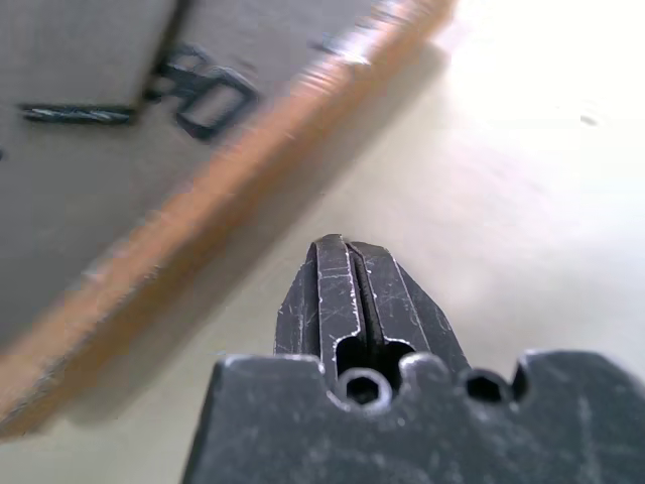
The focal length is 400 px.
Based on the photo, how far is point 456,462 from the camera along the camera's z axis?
1.67 inches

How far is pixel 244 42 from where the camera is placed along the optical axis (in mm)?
119

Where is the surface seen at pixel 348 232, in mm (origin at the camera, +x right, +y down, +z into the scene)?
(9, -3, 115)

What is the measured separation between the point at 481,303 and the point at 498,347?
0.012 metres

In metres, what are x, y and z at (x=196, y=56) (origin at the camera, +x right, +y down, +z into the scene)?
(-0.036, -0.055, 0.119)

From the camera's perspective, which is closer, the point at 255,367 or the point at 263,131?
the point at 255,367

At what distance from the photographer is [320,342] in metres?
0.062

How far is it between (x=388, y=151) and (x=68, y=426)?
121 mm

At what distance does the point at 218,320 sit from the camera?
0.370 ft

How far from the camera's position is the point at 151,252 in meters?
0.091

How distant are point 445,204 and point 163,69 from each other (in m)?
0.093

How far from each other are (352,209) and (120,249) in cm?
6.3

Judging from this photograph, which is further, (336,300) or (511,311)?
(511,311)

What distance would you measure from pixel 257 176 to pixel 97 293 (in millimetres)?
45

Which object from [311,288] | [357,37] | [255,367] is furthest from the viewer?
[357,37]

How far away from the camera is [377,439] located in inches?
1.73

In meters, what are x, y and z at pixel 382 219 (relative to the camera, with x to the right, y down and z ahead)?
(0.019, -0.006, 0.115)

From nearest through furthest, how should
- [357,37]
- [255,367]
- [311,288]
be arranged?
[255,367]
[311,288]
[357,37]

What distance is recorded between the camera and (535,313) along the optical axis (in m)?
0.100

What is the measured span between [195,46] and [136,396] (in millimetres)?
103

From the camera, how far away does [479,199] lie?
11.3 centimetres

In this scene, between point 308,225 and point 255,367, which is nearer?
point 255,367

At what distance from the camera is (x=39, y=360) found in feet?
0.288
